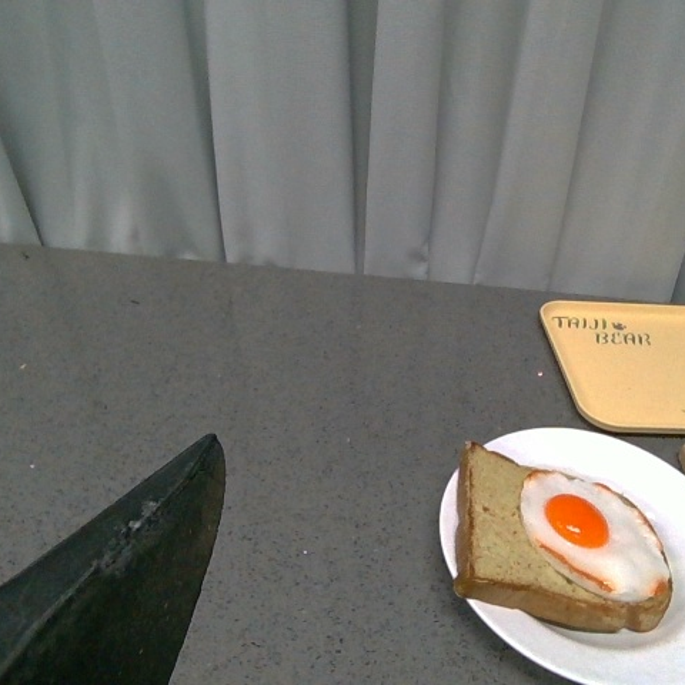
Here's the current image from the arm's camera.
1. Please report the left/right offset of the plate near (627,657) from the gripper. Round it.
It's 12 cm right.
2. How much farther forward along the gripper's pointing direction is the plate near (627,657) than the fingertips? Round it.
About 11 cm.
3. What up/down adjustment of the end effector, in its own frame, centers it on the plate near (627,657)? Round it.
Go 24 cm down.
